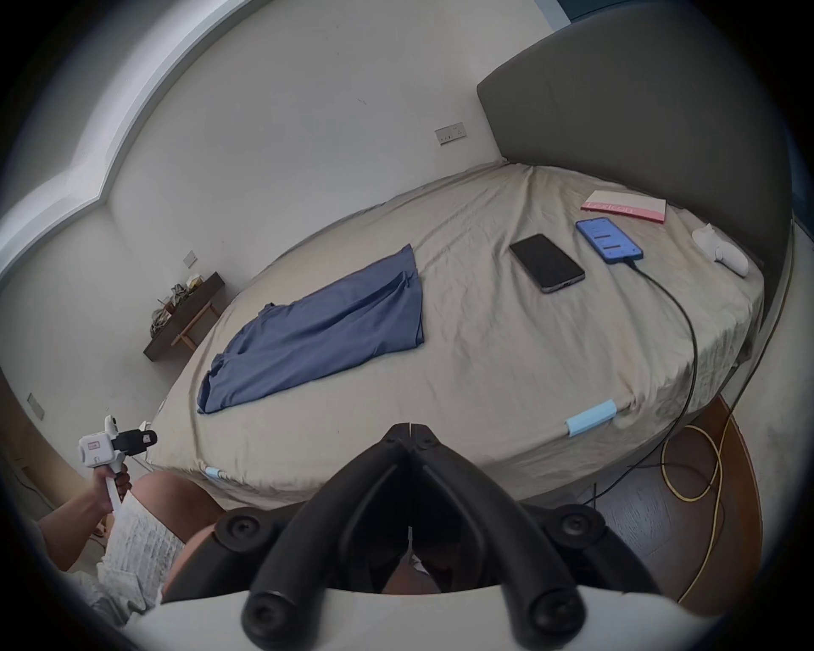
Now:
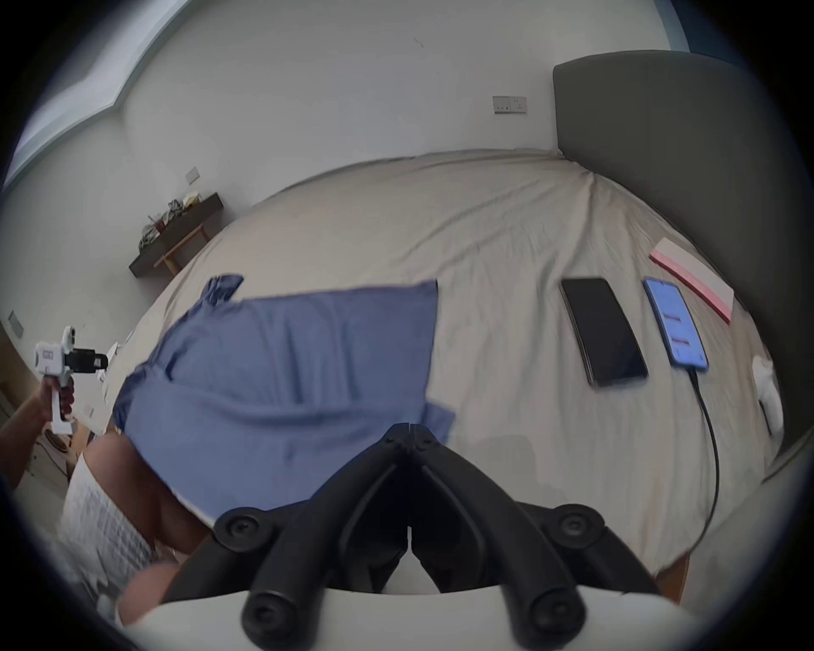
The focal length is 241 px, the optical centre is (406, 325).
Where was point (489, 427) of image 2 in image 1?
[480, 334]
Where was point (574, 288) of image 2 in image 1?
[519, 246]
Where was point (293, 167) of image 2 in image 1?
[283, 235]
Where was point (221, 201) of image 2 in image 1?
[222, 279]
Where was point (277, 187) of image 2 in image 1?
[272, 256]
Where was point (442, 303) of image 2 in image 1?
[430, 284]
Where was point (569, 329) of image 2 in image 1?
[520, 269]
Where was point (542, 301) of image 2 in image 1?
[497, 261]
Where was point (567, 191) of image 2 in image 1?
[510, 188]
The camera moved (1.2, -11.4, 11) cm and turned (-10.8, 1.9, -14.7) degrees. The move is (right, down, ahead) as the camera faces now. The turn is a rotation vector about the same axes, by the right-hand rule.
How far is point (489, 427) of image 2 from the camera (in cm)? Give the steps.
Same point in image 1: (480, 334)
Lens distortion: too large to triangulate
Depth ≈ 19.4 cm
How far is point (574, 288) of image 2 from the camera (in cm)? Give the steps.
Same point in image 1: (519, 246)
Lens distortion: too large to triangulate
Depth ≈ 27.1 cm
